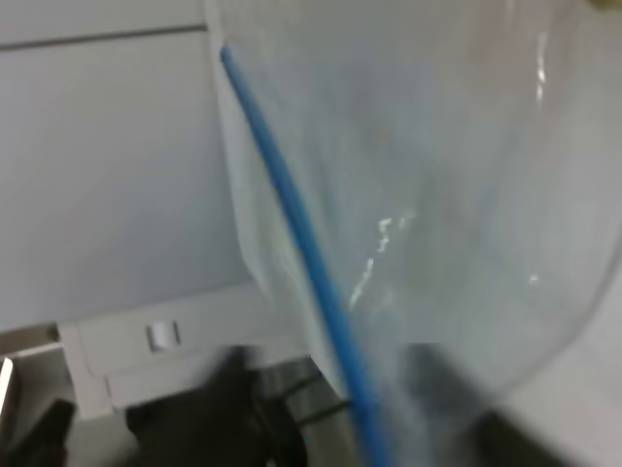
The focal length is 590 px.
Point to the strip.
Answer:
(293, 224)

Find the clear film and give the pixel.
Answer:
(437, 195)

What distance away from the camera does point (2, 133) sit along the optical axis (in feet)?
2.266
